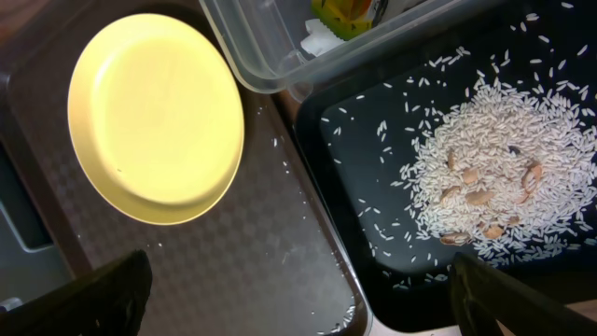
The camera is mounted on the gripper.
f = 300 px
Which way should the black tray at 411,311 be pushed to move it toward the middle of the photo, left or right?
Left.

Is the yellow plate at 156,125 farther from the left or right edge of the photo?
Right.

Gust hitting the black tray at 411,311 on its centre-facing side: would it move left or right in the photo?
Right.

